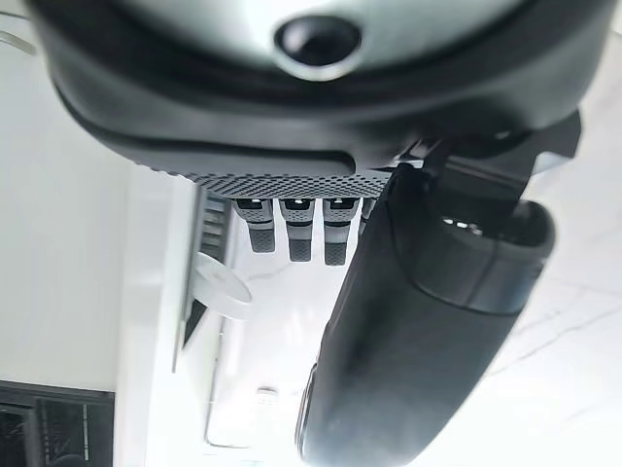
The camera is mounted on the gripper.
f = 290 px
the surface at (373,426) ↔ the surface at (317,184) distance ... 68 millimetres
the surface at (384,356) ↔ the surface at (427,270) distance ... 24 millimetres
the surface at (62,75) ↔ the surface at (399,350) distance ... 87 millimetres
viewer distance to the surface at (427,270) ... 61 millimetres
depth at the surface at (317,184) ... 87 millimetres
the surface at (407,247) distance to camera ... 63 millimetres
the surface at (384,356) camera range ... 70 millimetres
